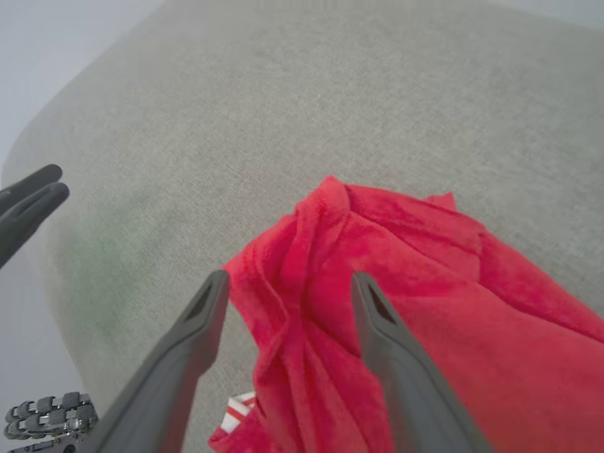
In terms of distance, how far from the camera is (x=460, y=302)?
14.3cm

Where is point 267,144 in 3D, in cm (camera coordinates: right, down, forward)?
(-2.8, -6.6, 24.9)

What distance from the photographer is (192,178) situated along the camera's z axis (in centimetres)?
25.7

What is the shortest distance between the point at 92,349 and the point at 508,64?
1.266 feet

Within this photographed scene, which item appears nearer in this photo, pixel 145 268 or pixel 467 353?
pixel 467 353

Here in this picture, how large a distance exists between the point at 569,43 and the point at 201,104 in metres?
0.31

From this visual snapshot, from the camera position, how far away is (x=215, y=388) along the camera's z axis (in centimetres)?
18.7

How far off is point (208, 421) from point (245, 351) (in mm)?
47

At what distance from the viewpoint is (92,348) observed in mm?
232

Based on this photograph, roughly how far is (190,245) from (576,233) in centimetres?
23.9

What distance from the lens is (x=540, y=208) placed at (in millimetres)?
178

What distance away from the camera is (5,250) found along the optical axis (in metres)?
0.15

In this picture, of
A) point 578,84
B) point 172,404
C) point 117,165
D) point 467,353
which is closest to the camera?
point 172,404

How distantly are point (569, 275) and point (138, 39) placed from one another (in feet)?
1.77

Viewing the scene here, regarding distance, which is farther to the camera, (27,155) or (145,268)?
(27,155)

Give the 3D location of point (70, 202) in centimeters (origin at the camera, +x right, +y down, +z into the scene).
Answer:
(-24.2, -2.5, 30.7)

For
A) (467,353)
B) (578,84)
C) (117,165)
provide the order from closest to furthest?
(467,353) < (578,84) < (117,165)

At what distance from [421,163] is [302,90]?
0.12 metres

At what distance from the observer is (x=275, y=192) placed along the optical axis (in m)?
0.23

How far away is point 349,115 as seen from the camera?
241 millimetres

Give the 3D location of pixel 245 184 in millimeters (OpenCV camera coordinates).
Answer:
(-44, -32, 237)

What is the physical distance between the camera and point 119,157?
1.000ft
